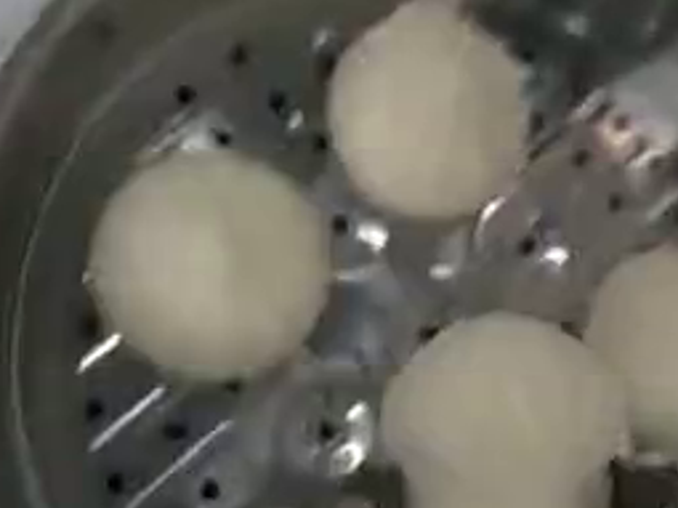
Measured from the camera, the surface at 453,224 is 32 centimeters away.
The distance between the lens and the surface at 248,448 is 30 centimeters.
Along the camera's viewing axis, the surface at 514,171 is 30 centimeters out.
Taking depth into account, the surface at 514,171 and the surface at 466,200 are 2 centimeters apart.
The camera is separated from the surface at 490,251 by 32 centimeters.
Straight-line distance, the surface at 248,448 to the surface at 490,251: 11 centimeters.
The surface at 466,200 sits 30 centimeters from the camera.
